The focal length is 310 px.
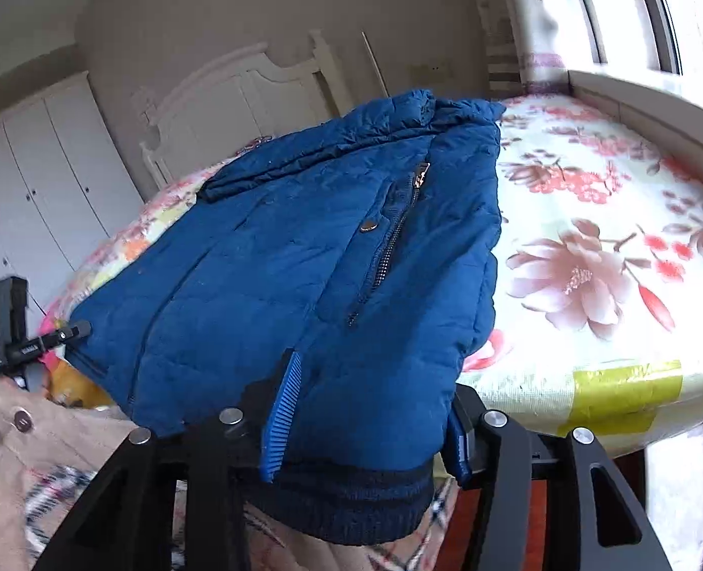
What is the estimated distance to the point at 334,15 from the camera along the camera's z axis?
95.1 centimetres

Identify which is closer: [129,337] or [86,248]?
[129,337]

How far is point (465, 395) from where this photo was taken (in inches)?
3.56

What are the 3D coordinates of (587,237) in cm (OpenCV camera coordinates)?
(16.2, -3.3, 16.7)

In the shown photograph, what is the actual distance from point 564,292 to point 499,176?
0.159 meters

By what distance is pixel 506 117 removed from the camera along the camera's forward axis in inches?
16.63

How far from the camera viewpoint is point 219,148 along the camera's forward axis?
154.2cm

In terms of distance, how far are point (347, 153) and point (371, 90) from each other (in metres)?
1.015

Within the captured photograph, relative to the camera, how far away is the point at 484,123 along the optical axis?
322 mm

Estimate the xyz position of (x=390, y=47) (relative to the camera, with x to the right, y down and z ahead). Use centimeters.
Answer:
(16.3, -98.0, 100.2)

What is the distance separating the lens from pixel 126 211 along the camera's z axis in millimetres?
1912

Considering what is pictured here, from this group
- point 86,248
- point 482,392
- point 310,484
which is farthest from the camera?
point 86,248

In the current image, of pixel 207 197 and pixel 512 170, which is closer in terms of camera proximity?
pixel 512 170

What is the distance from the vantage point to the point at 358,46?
1031mm

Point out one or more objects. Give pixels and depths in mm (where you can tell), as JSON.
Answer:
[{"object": "white headboard", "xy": [238, 84], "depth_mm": 1258}, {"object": "floral bedsheet", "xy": [600, 261], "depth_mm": 151}, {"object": "beige plaid-lined garment", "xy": [46, 478]}]

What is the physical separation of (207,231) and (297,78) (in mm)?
1187

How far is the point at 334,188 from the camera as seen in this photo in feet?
1.014

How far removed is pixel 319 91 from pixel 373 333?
4.625 feet
